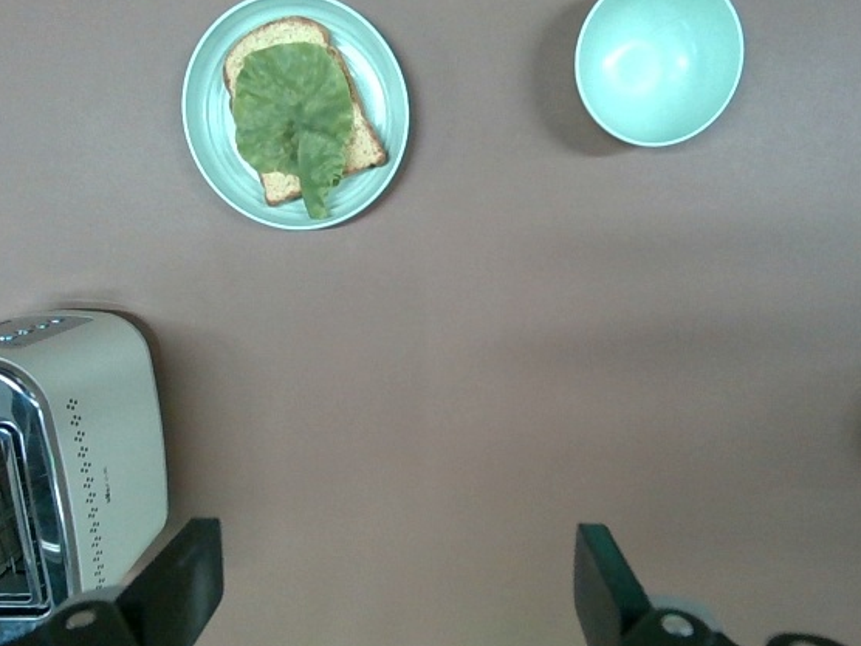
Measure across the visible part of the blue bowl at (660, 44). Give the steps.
Actual size ≈ 13.4 cm
Edge pixels: (575, 57), (742, 57)
Size in the image = 742 - 575 = 167 px
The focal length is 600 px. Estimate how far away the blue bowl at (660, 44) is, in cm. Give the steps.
Depth = focal length · actual size / size in the image = 600 · 13.4 / 167 = 48.1 cm
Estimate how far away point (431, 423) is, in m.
0.613
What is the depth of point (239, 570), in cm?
65.7
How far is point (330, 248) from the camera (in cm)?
57.4
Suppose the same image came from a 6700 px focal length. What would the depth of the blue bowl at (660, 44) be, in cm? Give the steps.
Depth = focal length · actual size / size in the image = 6700 · 13.4 / 167 = 537.6 cm
